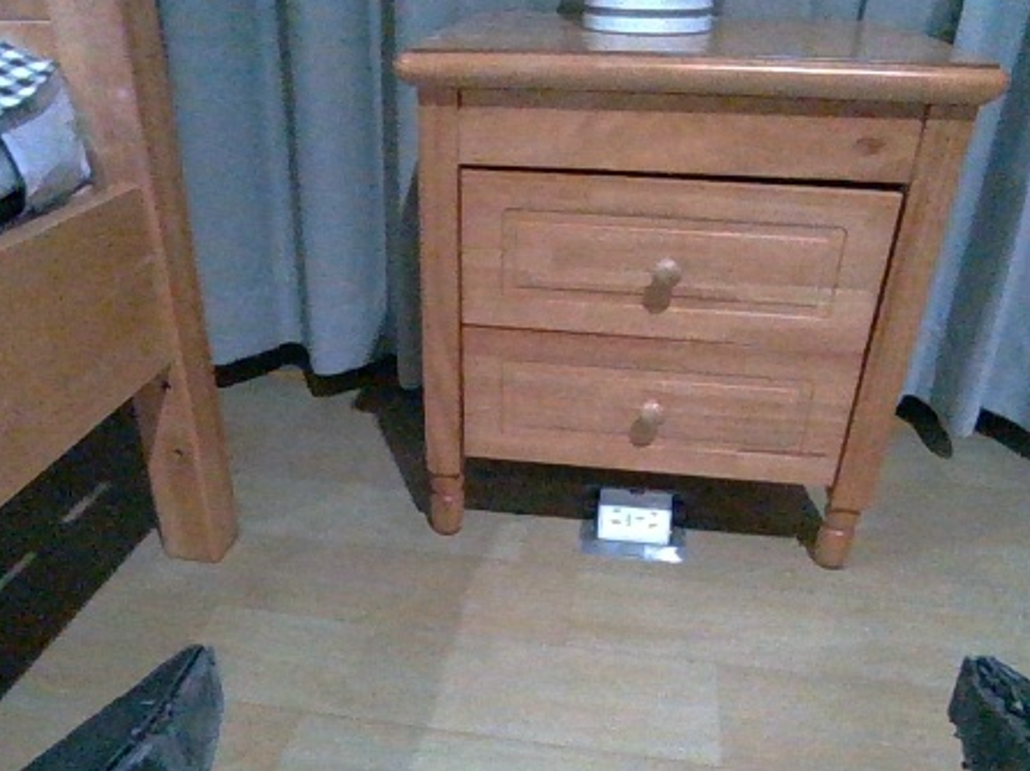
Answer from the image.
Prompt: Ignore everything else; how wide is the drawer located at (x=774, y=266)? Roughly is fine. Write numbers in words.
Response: Thirteen centimetres.

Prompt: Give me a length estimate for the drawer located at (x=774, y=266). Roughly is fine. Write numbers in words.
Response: Thirty-six centimetres.

